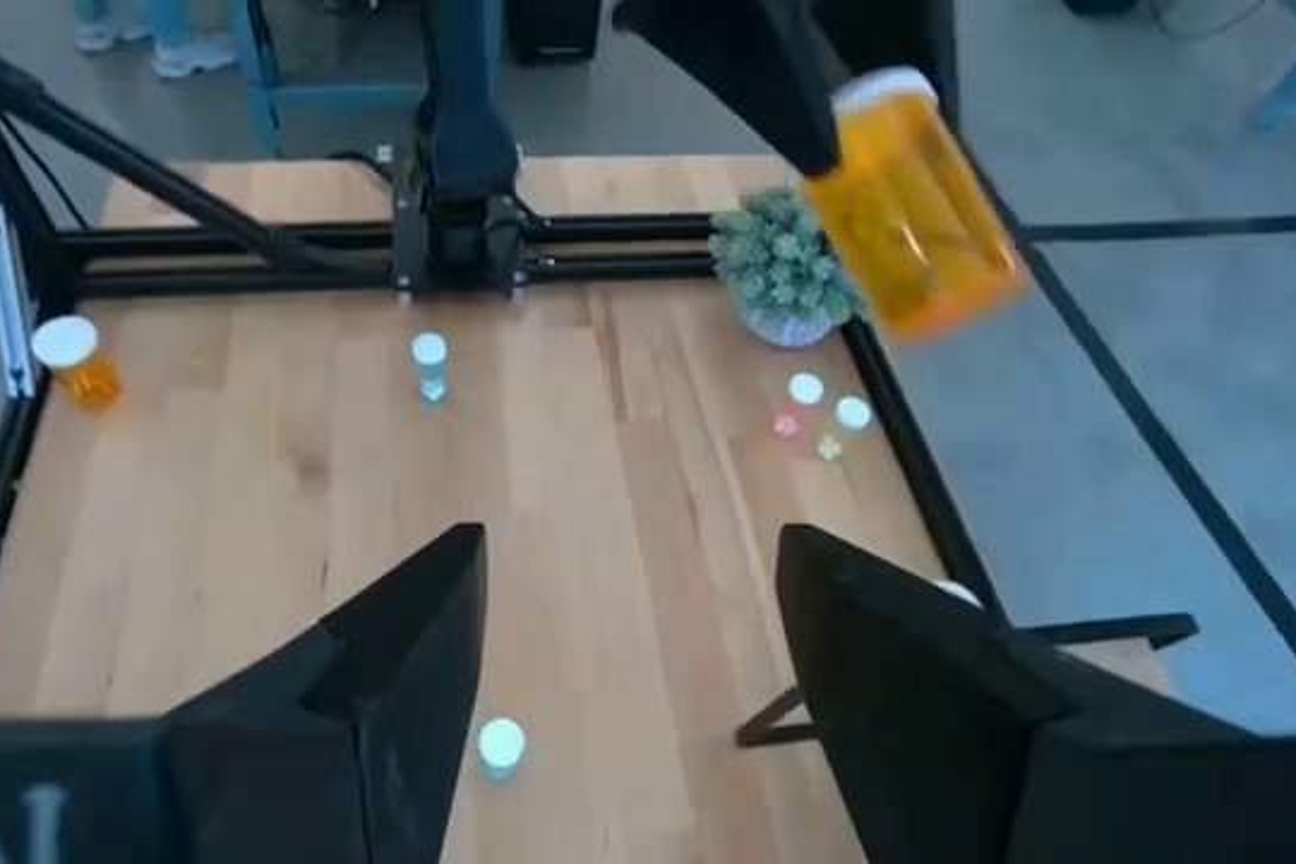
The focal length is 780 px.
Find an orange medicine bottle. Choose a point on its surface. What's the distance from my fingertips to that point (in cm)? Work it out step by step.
Where the fingertips would meet: at (628, 565), depth ~ 10.9 cm
Orange medicine bottle: at (915, 229), depth ~ 21.4 cm
Ahead = object depth - fingertip depth = 21.4 - 10.9 = 10.5 cm
Right of the fingertips ~ 9.0 cm
Down from the fingertips ~ -7.5 cm
Distance = sqrt(ahead**2 + right**2 + down**2) = sqrt(10.5**2 + 9.0**2 + (-7.5)**2) = 15.7 cm
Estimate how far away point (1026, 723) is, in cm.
5.8
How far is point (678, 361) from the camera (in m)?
0.716
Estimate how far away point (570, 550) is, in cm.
60.0
